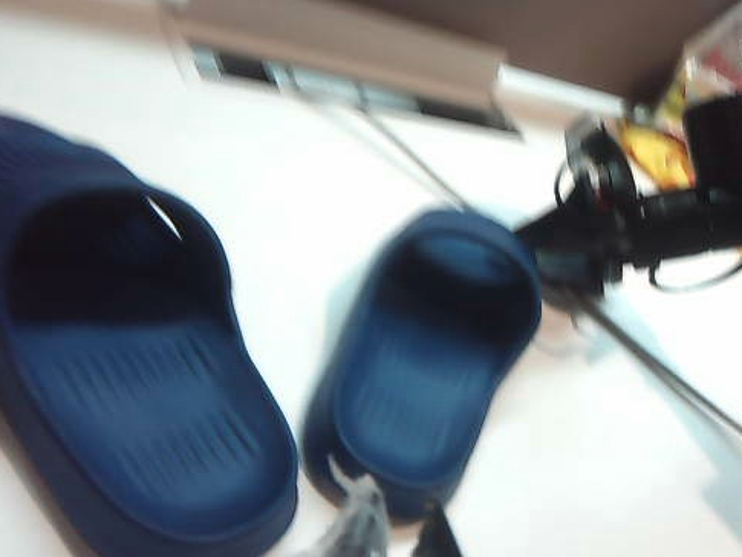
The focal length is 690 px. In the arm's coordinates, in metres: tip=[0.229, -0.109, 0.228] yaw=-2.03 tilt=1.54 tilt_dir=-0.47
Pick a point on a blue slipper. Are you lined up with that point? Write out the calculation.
Blue slipper: pixel (107, 348)
Spot straight below the gripper: below the image
Gap right in the image ≈ -0.089 m
Gap up in the image ≈ 0.173 m
Image right, in the arm's axes = (cos(yaw), sin(yaw)) = (cos(-2.03), sin(-2.03)) = (-0.443, -0.896)
Image up, in the arm's axes = (-sin(yaw), cos(yaw)) = (0.896, -0.443)
Move = gap right × image right + gap up × image up = -0.089 × (-0.443, -0.896) + 0.173 × (0.896, -0.443) = (0.194, 0.003) m
Goal = tip + move = (0.229, -0.109) + (0.194, 0.003) = (0.423, -0.106) m
Length of the move = √(0.194² + 0.003²) = 0.194 m
Lined up (within 0.02 m)? 0.194 ≥ 0.02, so no
